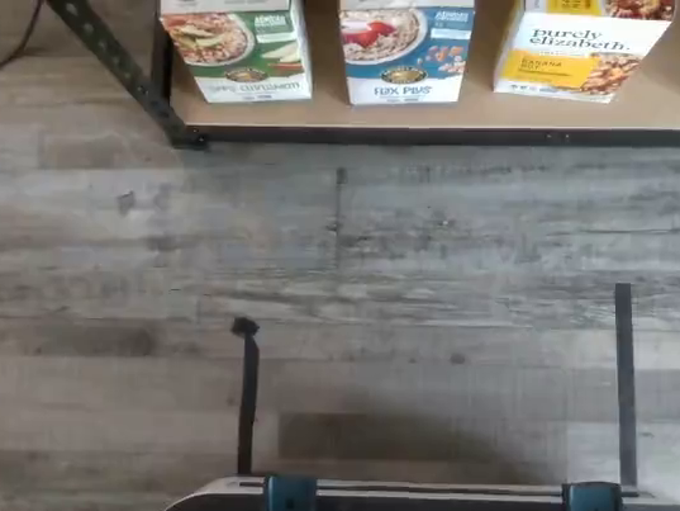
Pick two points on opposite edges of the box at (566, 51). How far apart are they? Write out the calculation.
Physical size ≈ 13.8 cm
Endpoints: (503, 51), (648, 51)
Apparent size = 648 - 503 = 145 px
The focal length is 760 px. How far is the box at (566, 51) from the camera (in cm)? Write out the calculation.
Depth = focal length × physical size / apparent size = 760 × 13.8 / 145 = 72.3 cm
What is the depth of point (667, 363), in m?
0.92
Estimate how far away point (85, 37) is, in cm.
69.5
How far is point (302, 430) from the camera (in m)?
0.96
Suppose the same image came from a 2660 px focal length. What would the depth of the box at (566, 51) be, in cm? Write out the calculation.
Depth = focal length × physical size / apparent size = 2660 × 13.8 / 145 = 253.2 cm
